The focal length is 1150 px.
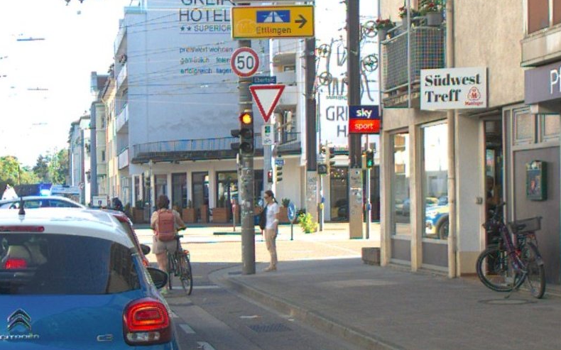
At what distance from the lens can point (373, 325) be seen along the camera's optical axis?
1318cm

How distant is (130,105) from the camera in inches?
2898

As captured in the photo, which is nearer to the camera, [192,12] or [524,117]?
[524,117]

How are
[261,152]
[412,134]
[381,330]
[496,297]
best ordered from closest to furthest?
[381,330] → [496,297] → [412,134] → [261,152]

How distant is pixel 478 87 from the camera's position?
18.1m

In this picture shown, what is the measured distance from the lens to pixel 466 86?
18.2m

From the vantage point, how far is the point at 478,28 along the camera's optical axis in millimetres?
18590

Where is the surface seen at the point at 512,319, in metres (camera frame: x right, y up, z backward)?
(2.58, -1.55, -13.26)

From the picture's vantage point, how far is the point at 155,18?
73.8 m

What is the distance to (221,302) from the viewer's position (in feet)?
59.8

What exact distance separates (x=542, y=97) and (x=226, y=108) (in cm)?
6016

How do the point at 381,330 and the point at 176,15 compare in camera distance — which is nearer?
the point at 381,330

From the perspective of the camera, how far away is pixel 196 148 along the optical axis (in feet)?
243

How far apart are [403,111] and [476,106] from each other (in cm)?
424

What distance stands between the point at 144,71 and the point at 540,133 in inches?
2318

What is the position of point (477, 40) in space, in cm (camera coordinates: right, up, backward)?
(308, 202, -1863)

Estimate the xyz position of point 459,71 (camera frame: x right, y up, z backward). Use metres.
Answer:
(2.73, 1.52, -18.19)

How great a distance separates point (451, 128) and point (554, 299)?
15.6 feet

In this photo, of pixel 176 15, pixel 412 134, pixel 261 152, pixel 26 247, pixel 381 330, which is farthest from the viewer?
pixel 176 15

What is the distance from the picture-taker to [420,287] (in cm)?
1779

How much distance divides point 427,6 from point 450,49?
788mm

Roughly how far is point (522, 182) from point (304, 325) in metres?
4.46

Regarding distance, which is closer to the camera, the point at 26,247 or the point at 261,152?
the point at 26,247
